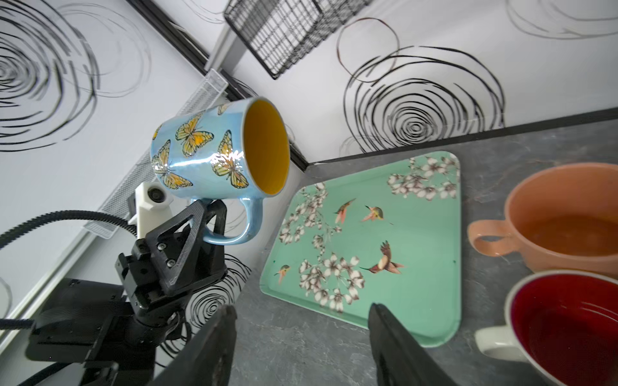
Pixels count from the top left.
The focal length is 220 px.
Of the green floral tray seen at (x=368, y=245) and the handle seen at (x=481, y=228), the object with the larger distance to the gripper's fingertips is the green floral tray.
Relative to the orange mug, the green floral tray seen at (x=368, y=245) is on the left in the image.
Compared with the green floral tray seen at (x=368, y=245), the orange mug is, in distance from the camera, closer.
